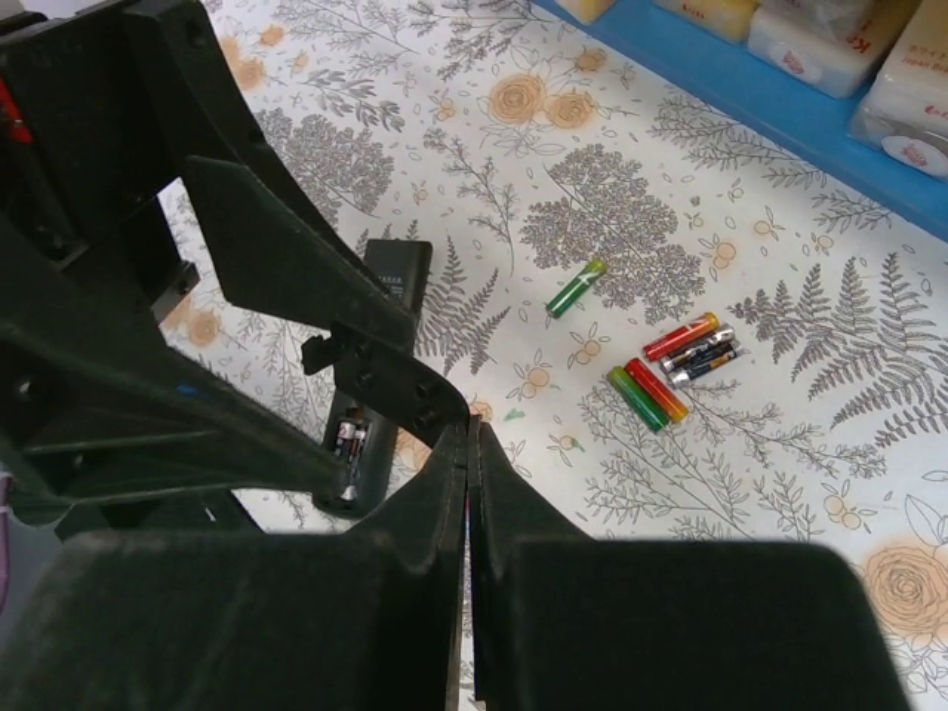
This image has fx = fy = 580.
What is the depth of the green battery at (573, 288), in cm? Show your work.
Actual span ≈ 4.5 cm
Edges: (548, 313), (603, 261)
Span in pixels = √((603 - 548)² + (313 - 261)²) = 76 px
Depth = focal length × actual span / span in pixels = 580 × 4.5 / 76 = 34.3 cm
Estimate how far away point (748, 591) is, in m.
0.033
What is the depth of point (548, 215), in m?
0.375
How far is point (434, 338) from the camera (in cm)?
38.0
